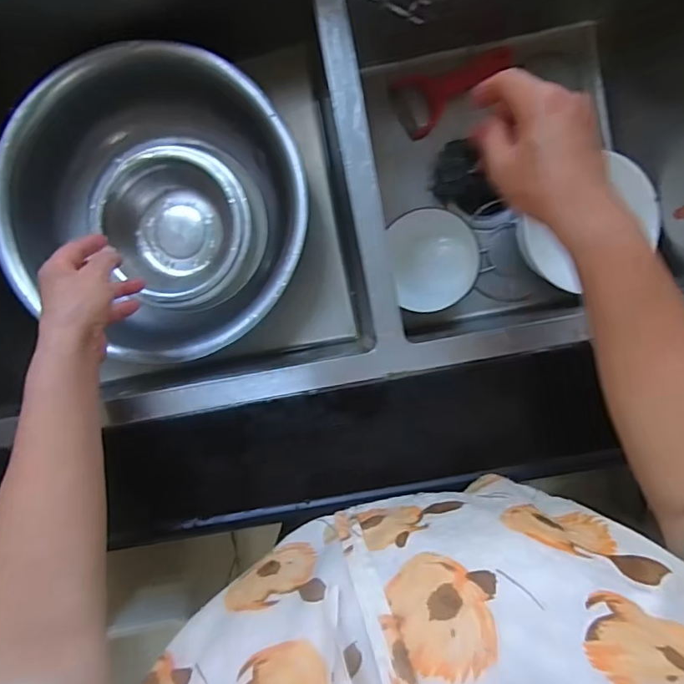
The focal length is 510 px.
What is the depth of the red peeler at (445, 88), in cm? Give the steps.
Edges: (393, 105), (516, 65)
Real size ≈ 15.1 cm
Apparent size = √((516 - 393)² + (105 - 65)²) = 129 px
Distance from the camera = focal length · real size / apparent size = 510 · 15.1 / 129 = 59.7 cm
